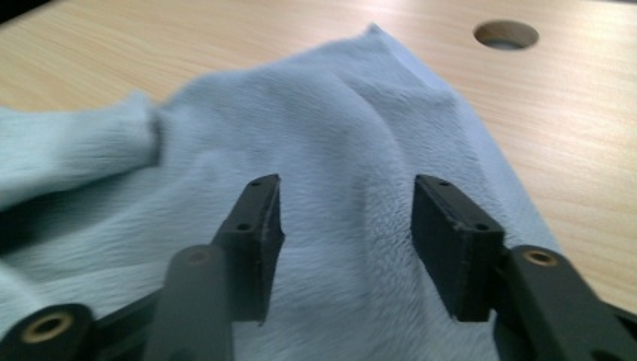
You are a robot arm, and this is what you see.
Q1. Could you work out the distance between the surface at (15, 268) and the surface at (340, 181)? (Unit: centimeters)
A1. 18.7 cm

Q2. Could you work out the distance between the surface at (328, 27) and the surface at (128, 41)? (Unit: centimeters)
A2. 21.4 cm

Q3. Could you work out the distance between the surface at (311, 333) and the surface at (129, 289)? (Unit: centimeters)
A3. 9.7 cm

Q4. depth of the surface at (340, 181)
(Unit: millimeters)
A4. 182 mm

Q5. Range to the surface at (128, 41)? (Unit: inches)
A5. 13.6 in

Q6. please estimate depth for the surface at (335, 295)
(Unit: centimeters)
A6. 14.1 cm

